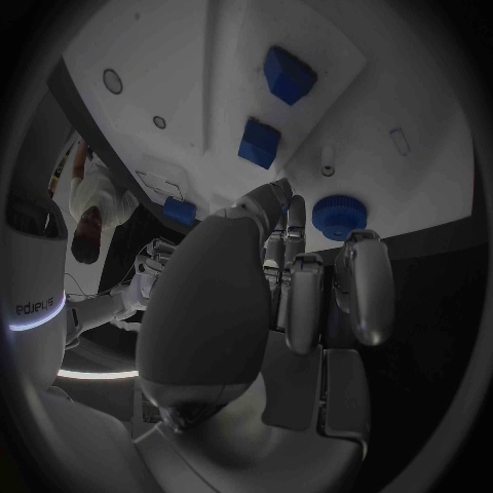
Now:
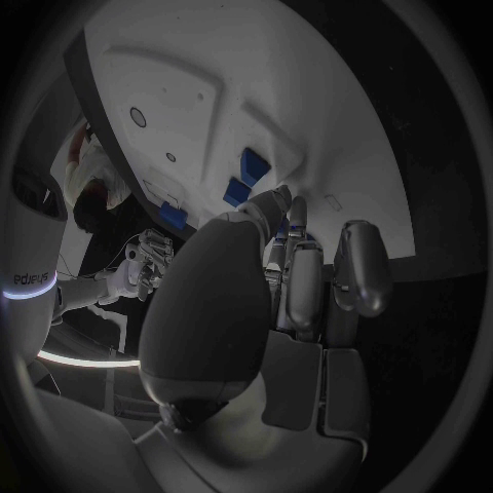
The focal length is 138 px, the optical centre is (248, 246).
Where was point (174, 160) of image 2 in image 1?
[164, 126]
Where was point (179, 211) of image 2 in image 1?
[184, 203]
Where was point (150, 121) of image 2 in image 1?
[126, 80]
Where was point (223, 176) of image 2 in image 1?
[235, 123]
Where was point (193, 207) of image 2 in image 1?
[201, 195]
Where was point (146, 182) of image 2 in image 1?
[139, 173]
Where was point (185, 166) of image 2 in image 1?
[179, 129]
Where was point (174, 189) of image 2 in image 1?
[173, 174]
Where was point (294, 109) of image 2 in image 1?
out of view
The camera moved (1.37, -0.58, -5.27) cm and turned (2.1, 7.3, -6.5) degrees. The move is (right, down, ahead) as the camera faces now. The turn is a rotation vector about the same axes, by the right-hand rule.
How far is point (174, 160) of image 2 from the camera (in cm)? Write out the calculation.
Same point in image 1: (164, 126)
Lens distortion: too large to triangulate
Estimated depth: about 13.1 cm
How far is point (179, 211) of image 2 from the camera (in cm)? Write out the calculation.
Same point in image 1: (184, 203)
Lens distortion: too large to triangulate
Estimated depth: about 27.2 cm
